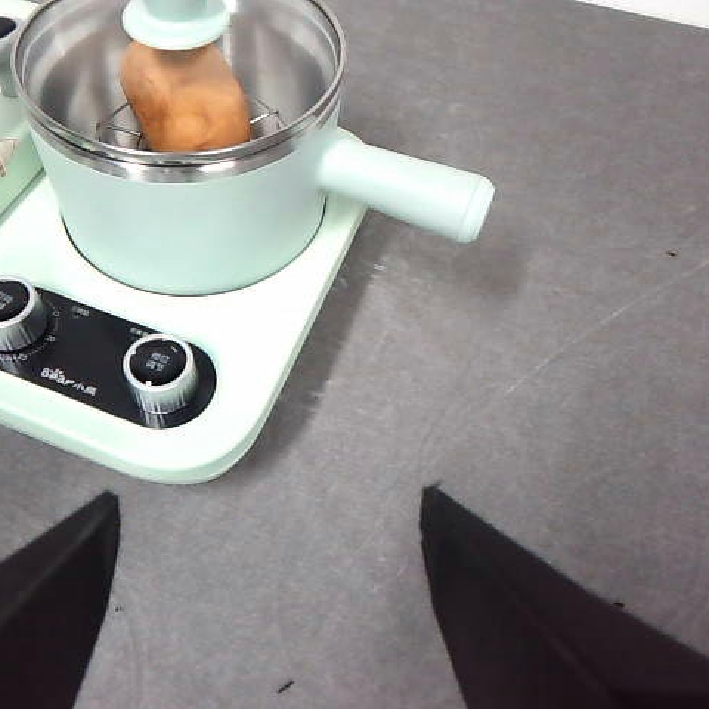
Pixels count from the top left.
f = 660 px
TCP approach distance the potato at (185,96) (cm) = 23.5
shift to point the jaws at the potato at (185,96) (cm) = 3.9 to the left, 7.1 up
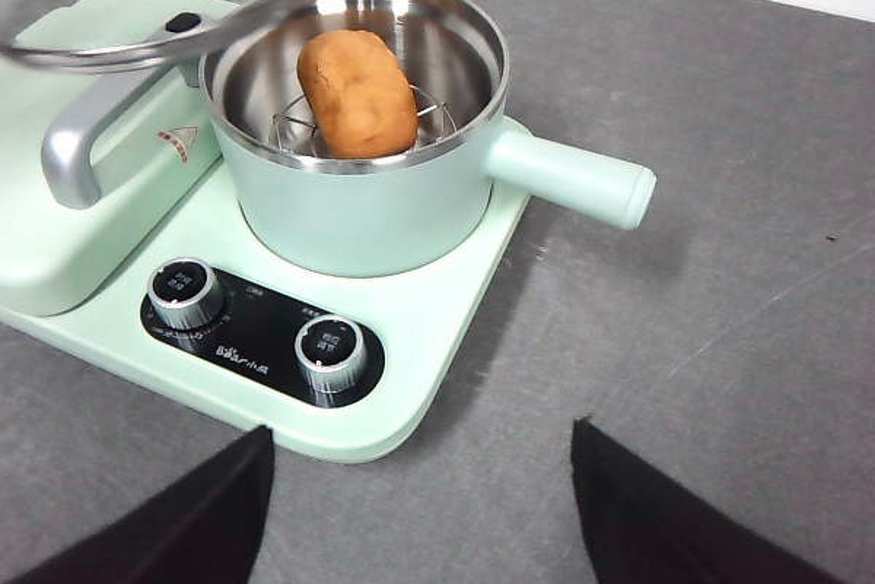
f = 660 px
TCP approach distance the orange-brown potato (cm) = 23.7
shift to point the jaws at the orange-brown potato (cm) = 3.2 to the left, 4.3 up
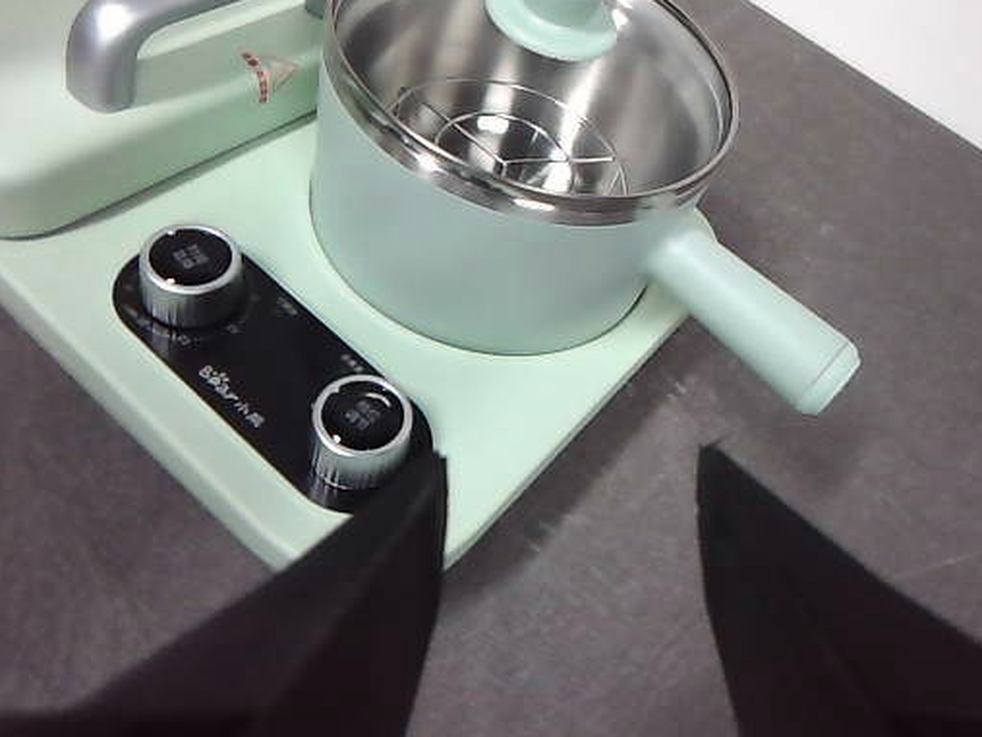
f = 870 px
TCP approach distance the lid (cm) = 21.1
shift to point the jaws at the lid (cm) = 0.5 to the left, 4.2 up
